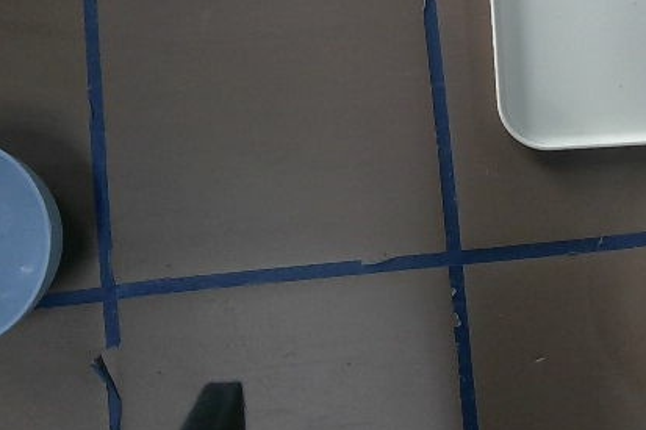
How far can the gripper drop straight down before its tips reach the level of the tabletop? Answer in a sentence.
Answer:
I'd estimate 340 mm.
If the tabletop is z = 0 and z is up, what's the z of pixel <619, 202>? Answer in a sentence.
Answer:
It's 0 mm up.
